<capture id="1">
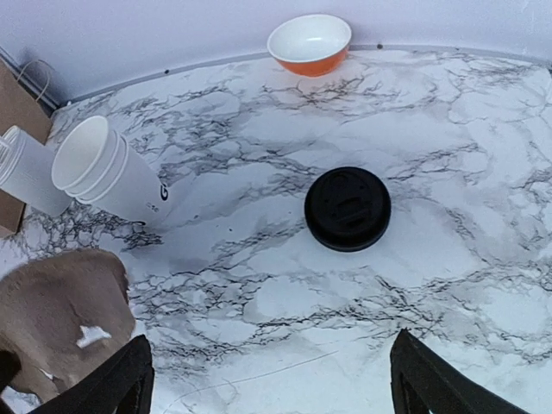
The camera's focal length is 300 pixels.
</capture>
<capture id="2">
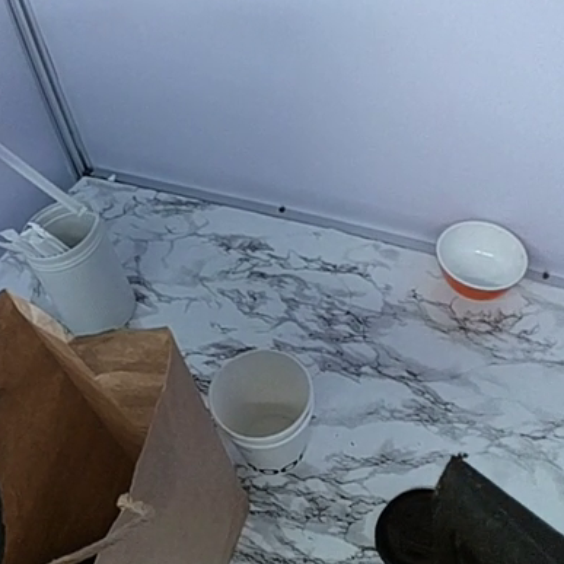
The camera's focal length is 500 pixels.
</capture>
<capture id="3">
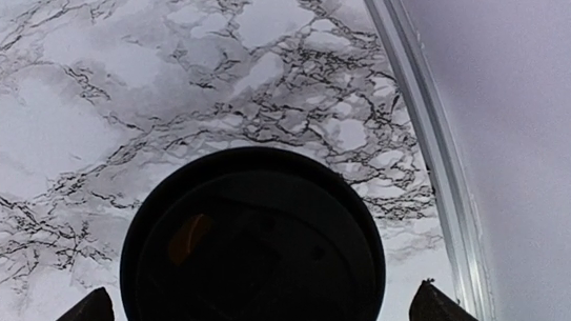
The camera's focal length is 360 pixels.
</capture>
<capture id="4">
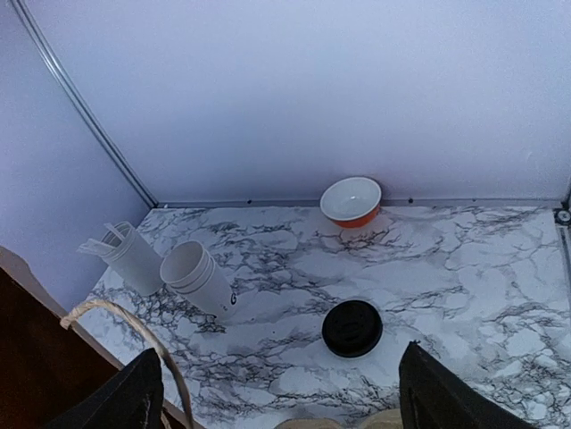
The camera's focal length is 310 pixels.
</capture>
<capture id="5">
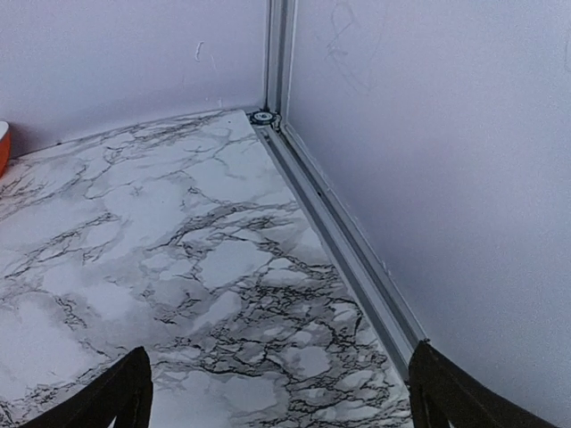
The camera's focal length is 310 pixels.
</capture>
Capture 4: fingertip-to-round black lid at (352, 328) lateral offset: 10.7 cm right
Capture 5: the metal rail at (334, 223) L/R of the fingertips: Right
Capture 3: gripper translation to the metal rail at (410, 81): 11.9 cm right, 0.5 cm up and 19.5 cm forward
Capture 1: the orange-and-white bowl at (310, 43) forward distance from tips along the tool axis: 39.8 cm
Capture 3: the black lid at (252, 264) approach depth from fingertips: 1.2 cm
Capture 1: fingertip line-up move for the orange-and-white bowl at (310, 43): 6.2 cm right and 12.9 cm up
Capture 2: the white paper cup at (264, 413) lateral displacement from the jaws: 4.8 cm right
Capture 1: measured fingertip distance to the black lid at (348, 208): 20.9 cm
